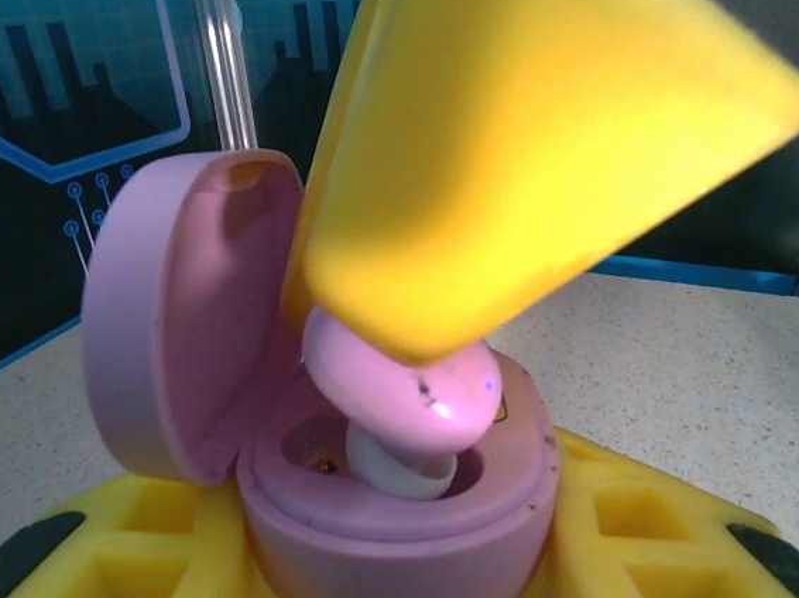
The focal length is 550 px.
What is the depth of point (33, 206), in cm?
56.7
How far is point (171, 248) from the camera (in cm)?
5.1
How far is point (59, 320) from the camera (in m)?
0.608
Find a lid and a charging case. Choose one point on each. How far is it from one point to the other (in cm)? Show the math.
Lid: at (187, 337), depth ≈ 6.4 cm
Charging case: at (205, 398), depth ≈ 6.8 cm
Offset in the image plane ≈ 0.8 cm
Depth offset = 6.8 - 6.4 = 0.4 cm
Straight-line distance = √(offset in the image plane² + depth offset²) = √(0.8² + 0.4²) = 0.9 cm
